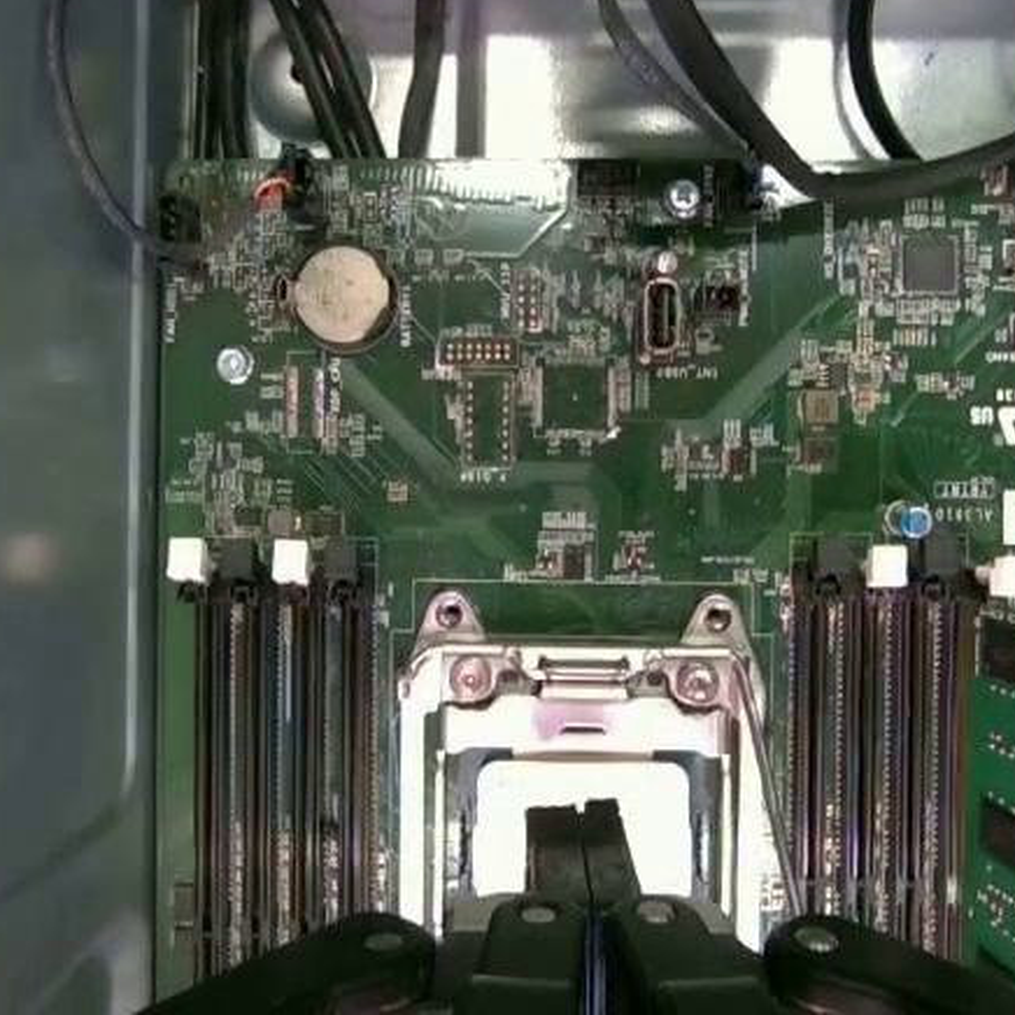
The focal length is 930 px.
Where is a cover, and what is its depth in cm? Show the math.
Position in the image: (569, 701)
Edges: (402, 764), (770, 771)
Apparent span = √((770 - 402)² + (771 - 764)²) = 368 px
True span ≈ 7.6 cm
Depth = focal length × true span / apparent span = 930 × 7.6 / 368 = 19.2 cm
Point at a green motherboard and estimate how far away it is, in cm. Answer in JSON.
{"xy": [715, 431], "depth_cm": 19.4}
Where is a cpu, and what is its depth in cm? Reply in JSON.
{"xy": [492, 795], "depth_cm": 18.6}
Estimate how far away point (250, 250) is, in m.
0.197
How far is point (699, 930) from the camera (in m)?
0.104
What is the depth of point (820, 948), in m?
0.103
